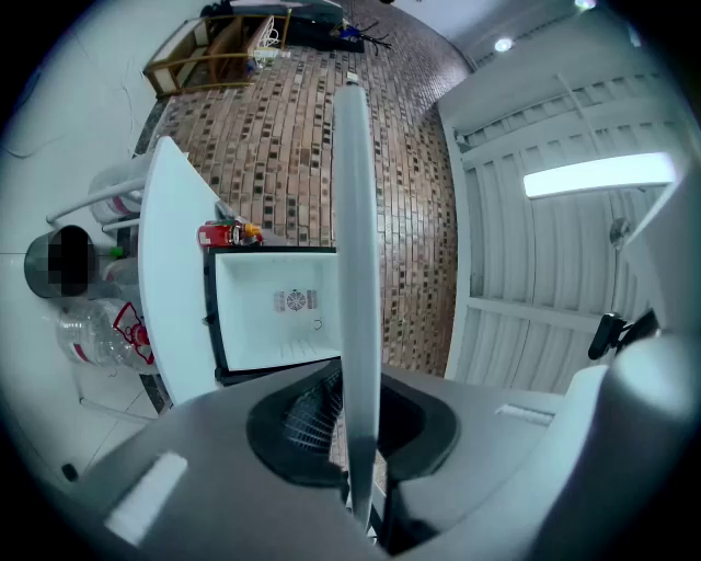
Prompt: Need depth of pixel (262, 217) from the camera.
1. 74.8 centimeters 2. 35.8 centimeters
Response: 1.

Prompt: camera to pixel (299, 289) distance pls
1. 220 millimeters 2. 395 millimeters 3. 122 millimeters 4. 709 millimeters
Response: 4.

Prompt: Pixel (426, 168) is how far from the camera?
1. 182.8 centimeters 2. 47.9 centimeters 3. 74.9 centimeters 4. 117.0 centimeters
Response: 4.

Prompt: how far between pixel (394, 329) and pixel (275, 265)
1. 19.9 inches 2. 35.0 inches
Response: 2.

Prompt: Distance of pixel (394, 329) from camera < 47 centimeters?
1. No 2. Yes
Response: 1.

